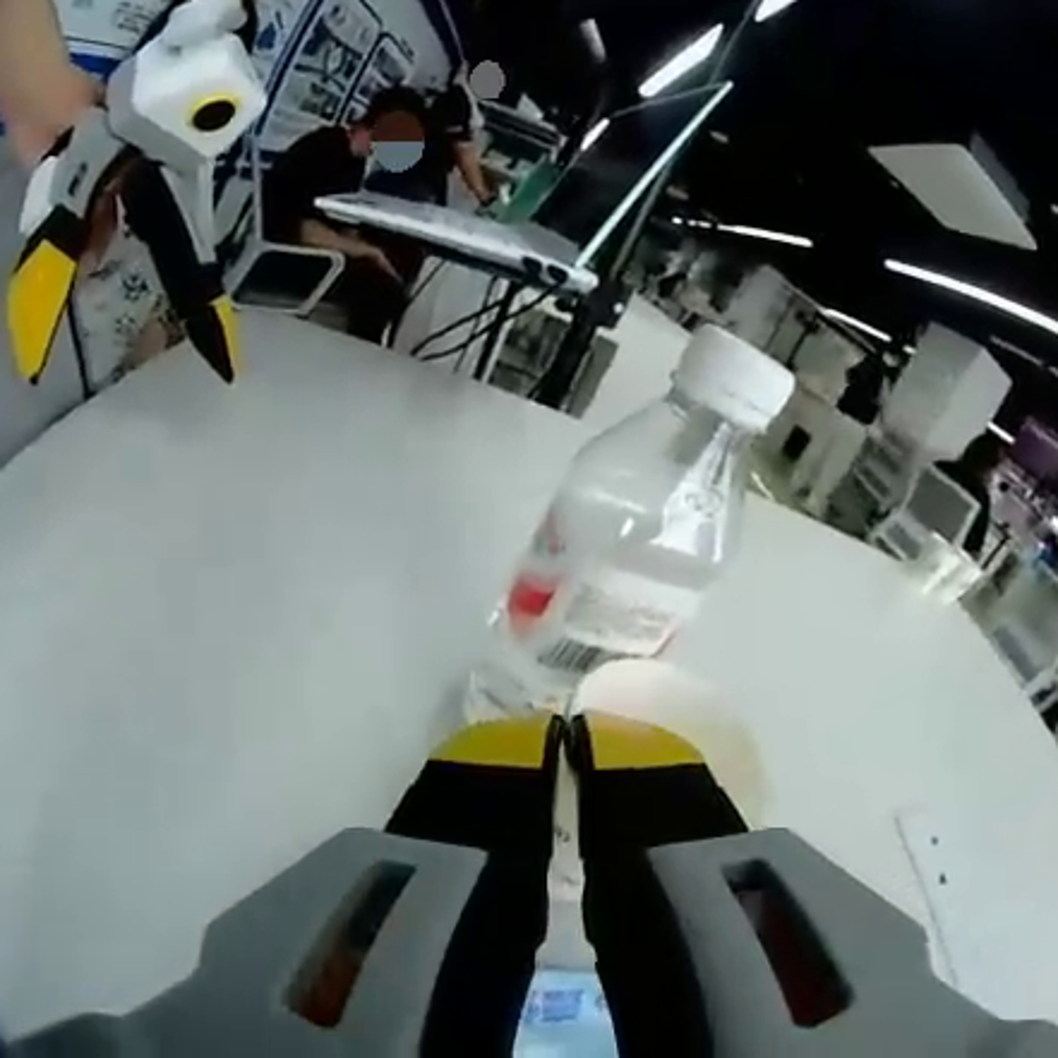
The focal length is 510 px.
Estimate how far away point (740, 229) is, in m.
4.638
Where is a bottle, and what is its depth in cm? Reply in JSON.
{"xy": [636, 536], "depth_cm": 13.7}
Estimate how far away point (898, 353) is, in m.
4.642
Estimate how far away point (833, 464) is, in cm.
384.0
